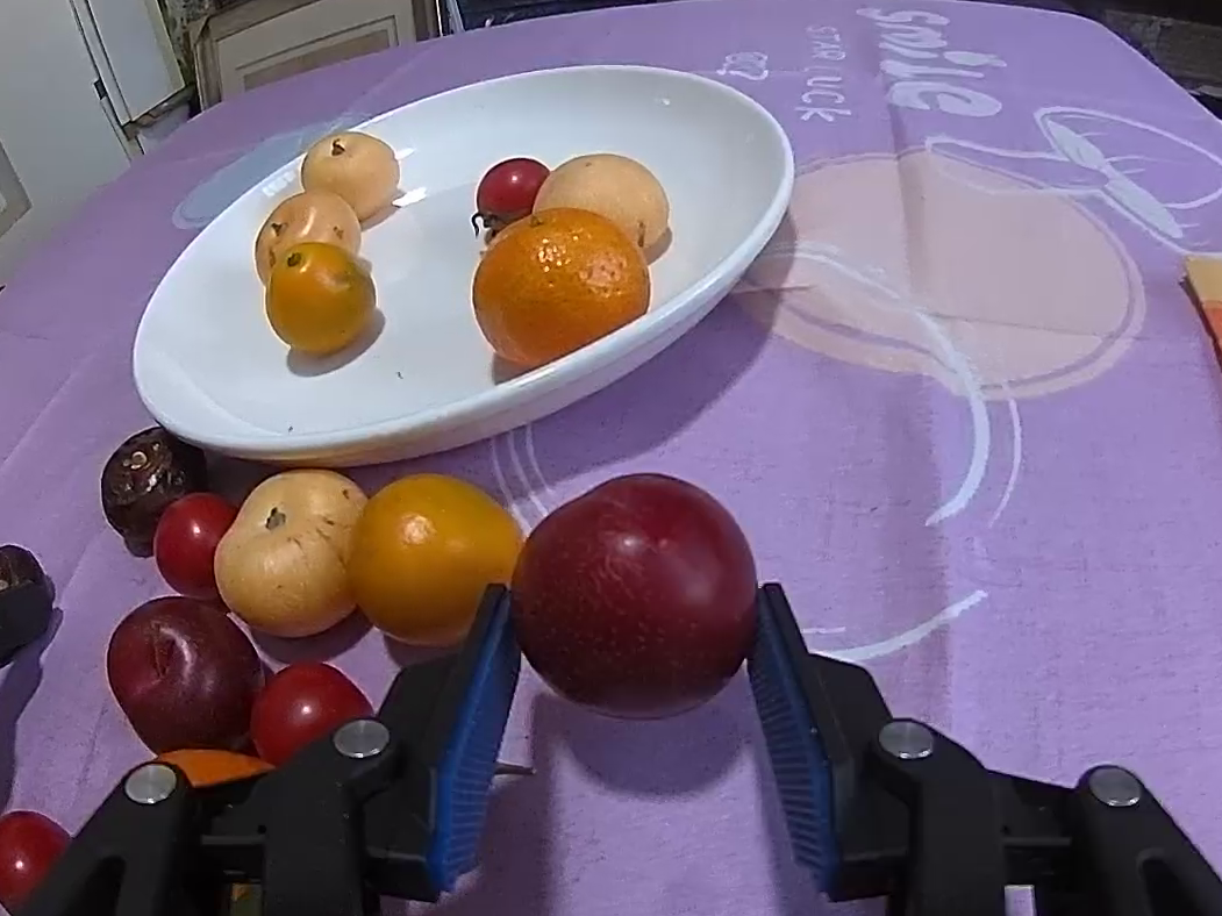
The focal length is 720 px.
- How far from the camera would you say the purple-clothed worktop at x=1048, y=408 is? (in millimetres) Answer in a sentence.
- The purple-clothed worktop at x=1048, y=408 lies at roughly 179 millimetres from the camera.
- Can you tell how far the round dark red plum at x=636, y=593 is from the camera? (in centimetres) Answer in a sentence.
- The estimated depth of the round dark red plum at x=636, y=593 from the camera is 10.3 centimetres.
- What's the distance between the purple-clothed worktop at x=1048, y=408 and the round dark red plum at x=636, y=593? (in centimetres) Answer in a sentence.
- Going straight from the purple-clothed worktop at x=1048, y=408 to the round dark red plum at x=636, y=593 covers 14.3 centimetres.
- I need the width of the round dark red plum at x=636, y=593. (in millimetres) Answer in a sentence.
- The physical width of the round dark red plum at x=636, y=593 comes out to 39 millimetres.
